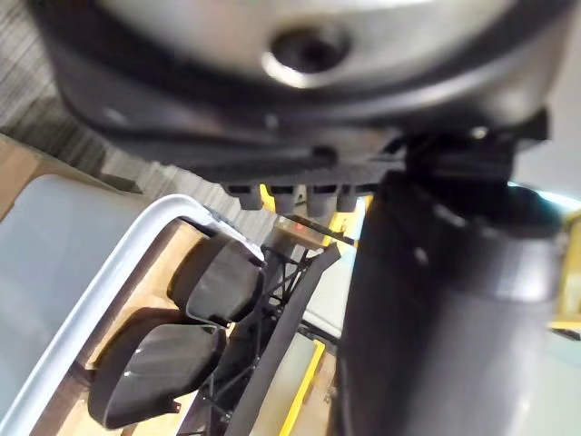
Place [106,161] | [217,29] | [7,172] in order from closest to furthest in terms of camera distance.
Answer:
[217,29], [7,172], [106,161]

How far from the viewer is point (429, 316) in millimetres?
44

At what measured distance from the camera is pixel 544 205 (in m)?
0.043

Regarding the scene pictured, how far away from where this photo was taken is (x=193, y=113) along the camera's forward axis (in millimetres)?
45

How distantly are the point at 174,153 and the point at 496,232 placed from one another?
5.8 centimetres

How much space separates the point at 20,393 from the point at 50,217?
238 millimetres

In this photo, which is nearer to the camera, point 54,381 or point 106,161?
point 54,381

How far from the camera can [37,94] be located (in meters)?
0.623

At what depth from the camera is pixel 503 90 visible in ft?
0.136

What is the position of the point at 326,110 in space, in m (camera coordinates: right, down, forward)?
(0.004, -0.020, 0.044)

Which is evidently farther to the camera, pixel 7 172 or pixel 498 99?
pixel 7 172

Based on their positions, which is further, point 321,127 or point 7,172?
point 7,172

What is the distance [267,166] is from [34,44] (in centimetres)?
87.9

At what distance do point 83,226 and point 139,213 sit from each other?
9.2cm

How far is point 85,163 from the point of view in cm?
77.2

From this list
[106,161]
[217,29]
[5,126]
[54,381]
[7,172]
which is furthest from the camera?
[106,161]

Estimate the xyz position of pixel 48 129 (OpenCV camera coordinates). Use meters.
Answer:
(-0.635, -0.262, 0.667)

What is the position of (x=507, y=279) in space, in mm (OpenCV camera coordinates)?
(29, 6, 39)

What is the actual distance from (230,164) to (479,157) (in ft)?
0.162

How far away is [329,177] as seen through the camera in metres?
0.076

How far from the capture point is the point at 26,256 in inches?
15.47

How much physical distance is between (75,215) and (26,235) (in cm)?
10.3

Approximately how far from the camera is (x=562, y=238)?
0.040 metres
